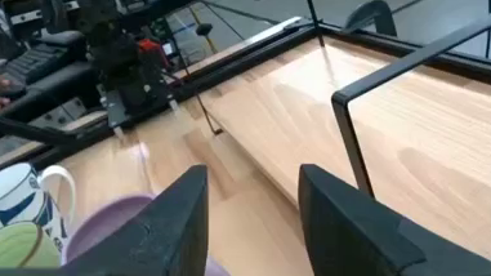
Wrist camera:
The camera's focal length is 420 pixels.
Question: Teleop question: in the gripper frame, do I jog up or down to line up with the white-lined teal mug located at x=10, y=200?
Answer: down

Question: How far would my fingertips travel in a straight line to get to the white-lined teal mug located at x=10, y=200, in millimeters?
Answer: 380 millimeters

